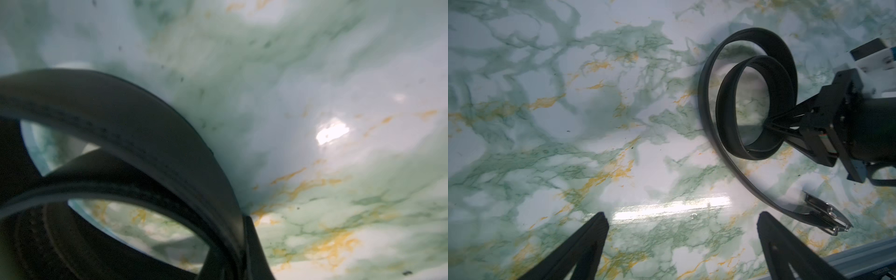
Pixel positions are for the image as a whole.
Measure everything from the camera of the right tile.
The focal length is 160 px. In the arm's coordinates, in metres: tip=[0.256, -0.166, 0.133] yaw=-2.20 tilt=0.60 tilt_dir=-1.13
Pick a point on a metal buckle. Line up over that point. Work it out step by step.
Metal buckle: pixel (826, 216)
Where the gripper would land: (651, 177)
Gap right in the image ≈ 0.291 m
Gap up in the image ≈ -0.079 m
Image right, in the arm's axes = (cos(yaw), sin(yaw)) = (cos(-2.20), sin(-2.20)) = (-0.589, -0.808)
Image up, in the arm's axes = (-sin(yaw), cos(yaw)) = (0.808, -0.589)
Move = gap right × image right + gap up × image up = 0.291 × (-0.589, -0.808) + (-0.079) × (0.808, -0.589) = (-0.235, -0.189) m
New position = tip + move = (0.256, -0.166) + (-0.235, -0.189) = (0.021, -0.355) m
Length of the move = √((-0.235)² + (-0.189)²) = 0.302 m
Lined up to begin with (within 0.02 m)? 0.302 ≥ 0.02, so no
